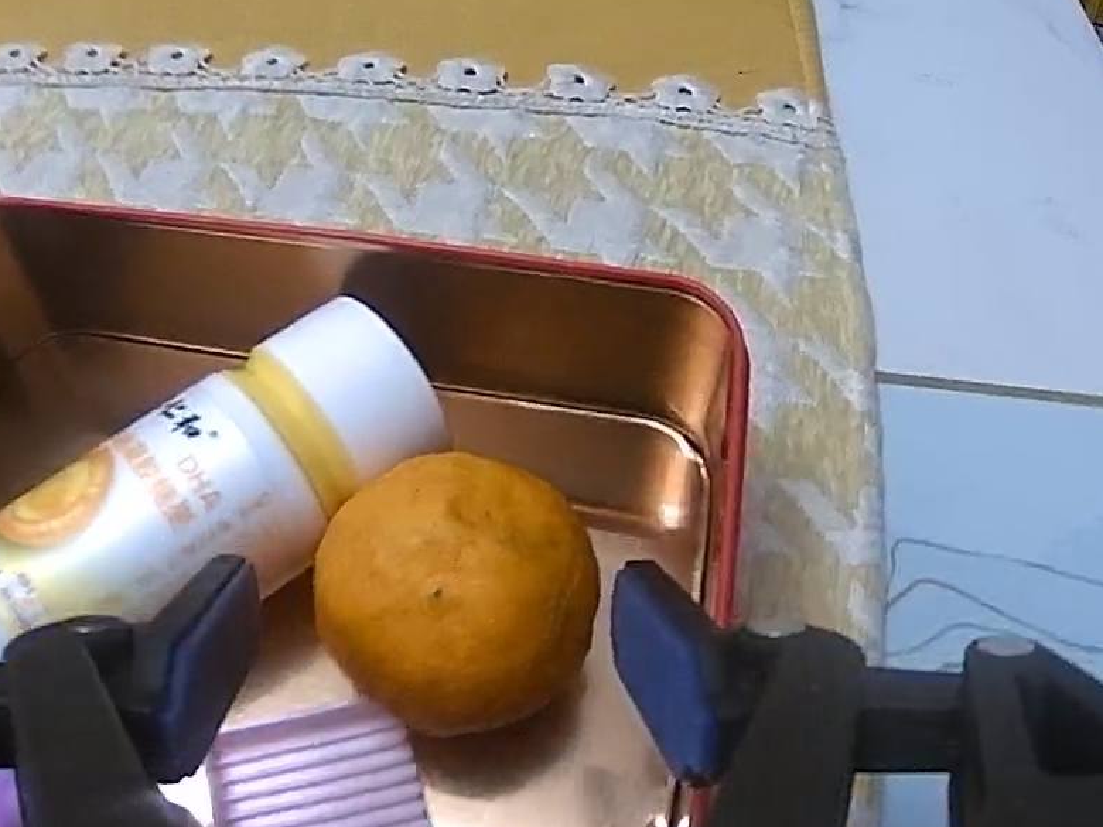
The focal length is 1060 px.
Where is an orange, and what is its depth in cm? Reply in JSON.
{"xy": [457, 585], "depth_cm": 17.3}
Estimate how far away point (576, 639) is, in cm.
18.0
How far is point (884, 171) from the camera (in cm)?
30.9
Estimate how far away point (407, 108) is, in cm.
33.5
